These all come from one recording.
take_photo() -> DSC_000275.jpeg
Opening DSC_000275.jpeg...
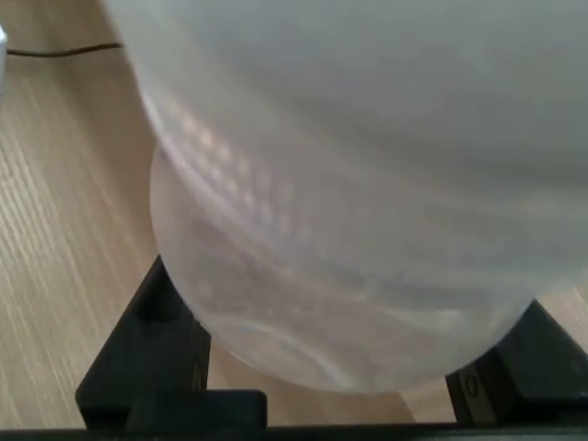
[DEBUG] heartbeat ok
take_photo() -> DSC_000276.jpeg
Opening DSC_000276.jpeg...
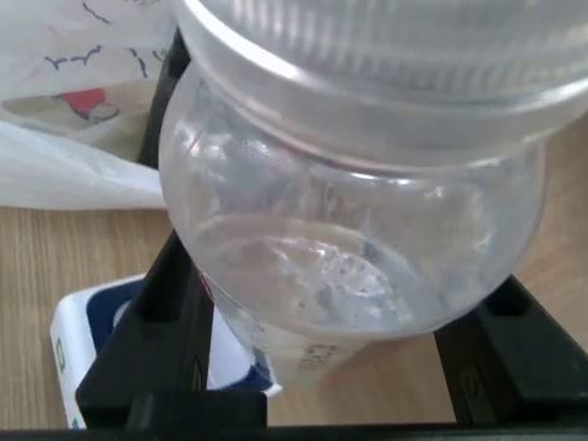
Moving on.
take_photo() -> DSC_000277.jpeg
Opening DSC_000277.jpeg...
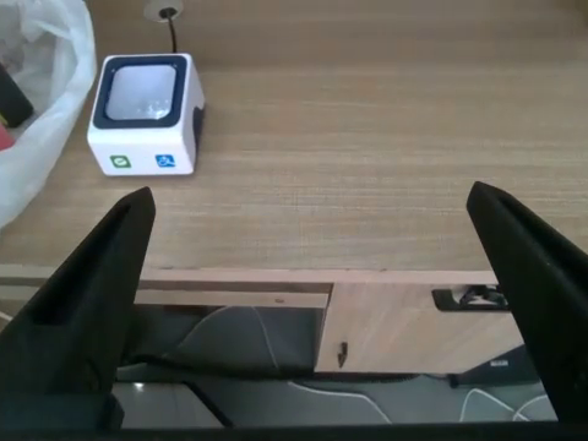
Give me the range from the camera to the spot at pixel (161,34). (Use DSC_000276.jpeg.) 0.343 m
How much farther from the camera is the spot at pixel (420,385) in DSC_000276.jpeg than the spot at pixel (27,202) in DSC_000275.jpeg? 0.047 m
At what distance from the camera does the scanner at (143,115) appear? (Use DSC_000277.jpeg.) 0.345 m
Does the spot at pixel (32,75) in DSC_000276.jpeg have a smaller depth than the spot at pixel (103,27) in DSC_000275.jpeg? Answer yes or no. yes
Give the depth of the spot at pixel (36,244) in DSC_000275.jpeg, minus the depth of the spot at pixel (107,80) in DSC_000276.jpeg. -0.058 m
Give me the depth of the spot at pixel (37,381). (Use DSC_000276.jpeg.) 0.211 m
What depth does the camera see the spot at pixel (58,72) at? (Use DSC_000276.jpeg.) 0.314 m
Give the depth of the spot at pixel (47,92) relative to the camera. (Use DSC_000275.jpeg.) 0.353 m
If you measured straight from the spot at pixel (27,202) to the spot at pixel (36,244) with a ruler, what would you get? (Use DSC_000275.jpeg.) 0.035 m
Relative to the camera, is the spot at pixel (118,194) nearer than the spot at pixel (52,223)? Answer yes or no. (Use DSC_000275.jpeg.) no
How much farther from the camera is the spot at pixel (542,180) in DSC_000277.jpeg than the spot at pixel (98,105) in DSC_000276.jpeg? 0.063 m
